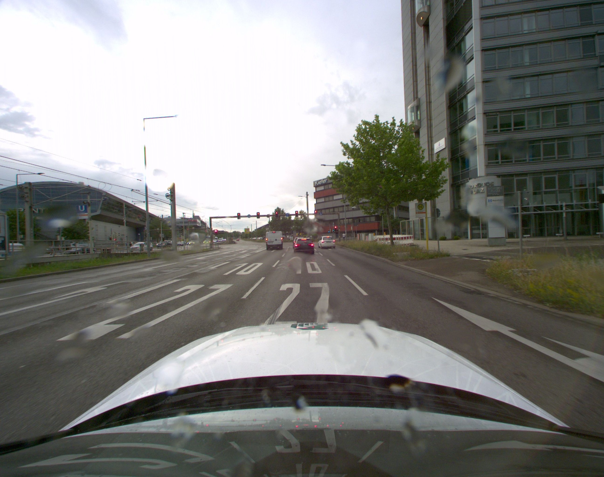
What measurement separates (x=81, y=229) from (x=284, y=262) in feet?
224

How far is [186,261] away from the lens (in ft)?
49.2

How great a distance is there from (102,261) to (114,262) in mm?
748

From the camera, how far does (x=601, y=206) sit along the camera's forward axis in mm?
19575

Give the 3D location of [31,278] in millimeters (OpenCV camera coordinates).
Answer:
(-11241, 1674, 9240)

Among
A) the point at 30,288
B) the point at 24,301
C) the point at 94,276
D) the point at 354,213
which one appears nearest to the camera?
the point at 24,301

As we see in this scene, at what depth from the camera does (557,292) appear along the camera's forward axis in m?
4.79

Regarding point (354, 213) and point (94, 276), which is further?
point (354, 213)

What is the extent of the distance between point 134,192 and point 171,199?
12.9 feet

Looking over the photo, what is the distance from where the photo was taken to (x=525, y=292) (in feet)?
18.0

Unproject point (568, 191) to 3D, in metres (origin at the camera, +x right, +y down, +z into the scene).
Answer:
(30.83, -5.35, 26.54)

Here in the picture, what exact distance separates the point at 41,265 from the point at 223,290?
12.8 meters

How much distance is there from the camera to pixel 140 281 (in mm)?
8264

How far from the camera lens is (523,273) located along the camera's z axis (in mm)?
6327

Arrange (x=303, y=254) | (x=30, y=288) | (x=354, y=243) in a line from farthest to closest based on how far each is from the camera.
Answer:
(x=354, y=243)
(x=303, y=254)
(x=30, y=288)

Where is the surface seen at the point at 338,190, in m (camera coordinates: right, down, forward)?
(2.46, -3.54, 17.27)

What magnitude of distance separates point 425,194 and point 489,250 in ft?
17.6

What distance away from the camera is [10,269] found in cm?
1069

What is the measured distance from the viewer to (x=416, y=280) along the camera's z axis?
7493 millimetres

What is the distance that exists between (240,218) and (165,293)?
33.0 metres

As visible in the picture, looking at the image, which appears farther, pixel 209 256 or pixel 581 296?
pixel 209 256

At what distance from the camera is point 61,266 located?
1151 centimetres

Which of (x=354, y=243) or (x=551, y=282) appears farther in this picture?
(x=354, y=243)
